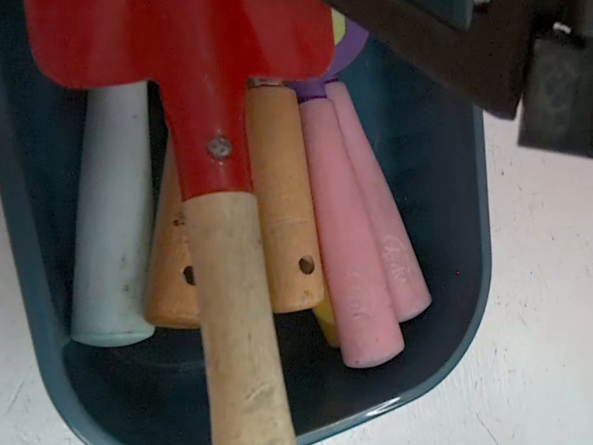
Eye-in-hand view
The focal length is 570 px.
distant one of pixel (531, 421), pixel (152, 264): pixel (531, 421)
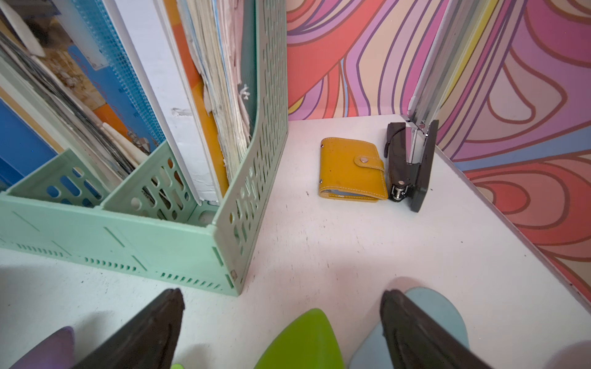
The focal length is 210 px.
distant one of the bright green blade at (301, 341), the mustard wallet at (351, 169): mustard wallet
